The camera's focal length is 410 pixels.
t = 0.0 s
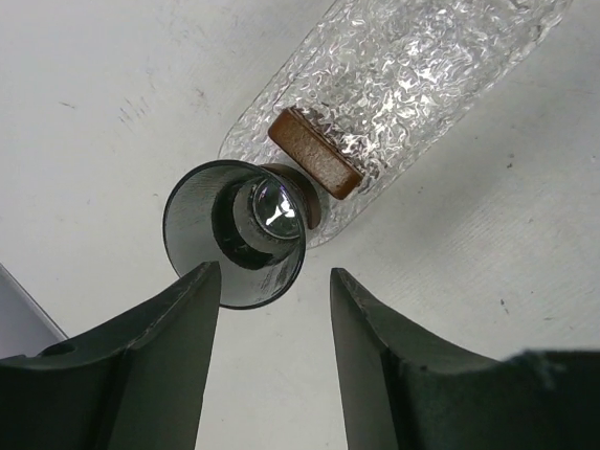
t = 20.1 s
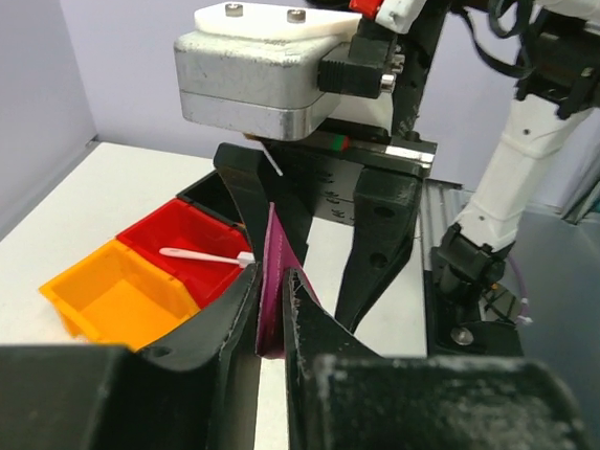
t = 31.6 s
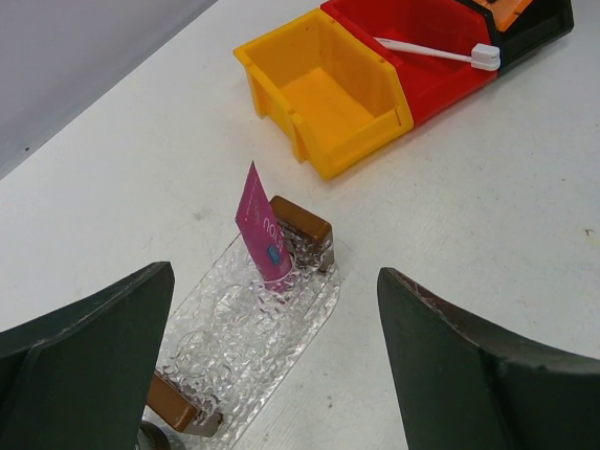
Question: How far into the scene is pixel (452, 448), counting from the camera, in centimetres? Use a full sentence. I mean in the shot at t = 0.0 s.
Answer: The estimated depth of pixel (452, 448) from the camera is 4.7 cm.

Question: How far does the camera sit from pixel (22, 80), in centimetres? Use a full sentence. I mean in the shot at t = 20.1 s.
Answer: Pixel (22, 80) lies at roughly 70.3 cm from the camera.

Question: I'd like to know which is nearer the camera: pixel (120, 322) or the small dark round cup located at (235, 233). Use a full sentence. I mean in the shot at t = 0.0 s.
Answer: Depth-wise, of pixel (120, 322) and the small dark round cup located at (235, 233), the nearer is pixel (120, 322).

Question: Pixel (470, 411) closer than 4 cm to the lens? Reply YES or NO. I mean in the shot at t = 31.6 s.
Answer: NO.

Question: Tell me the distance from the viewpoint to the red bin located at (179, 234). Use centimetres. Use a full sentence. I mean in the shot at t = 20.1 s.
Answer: In camera coordinates, the red bin located at (179, 234) has a depth of 69.6 cm.

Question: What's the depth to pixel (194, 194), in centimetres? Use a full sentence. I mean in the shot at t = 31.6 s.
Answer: The z-distance from the camera to pixel (194, 194) is 46.8 cm.

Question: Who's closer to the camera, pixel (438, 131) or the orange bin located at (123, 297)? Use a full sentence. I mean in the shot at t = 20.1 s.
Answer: In the depth comparison of pixel (438, 131) and the orange bin located at (123, 297), the closer one is the orange bin located at (123, 297).

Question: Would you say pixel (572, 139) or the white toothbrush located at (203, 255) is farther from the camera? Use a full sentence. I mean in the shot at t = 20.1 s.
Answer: For pixel (572, 139) versus the white toothbrush located at (203, 255), the deeper object is pixel (572, 139).

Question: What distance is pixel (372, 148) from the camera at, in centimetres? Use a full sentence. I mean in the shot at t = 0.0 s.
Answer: Pixel (372, 148) appears at a camera distance of 29.2 cm.

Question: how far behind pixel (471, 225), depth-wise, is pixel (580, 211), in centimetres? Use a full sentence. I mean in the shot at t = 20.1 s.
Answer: The depth gap between pixel (471, 225) and the farther pixel (580, 211) is 26.4 cm.

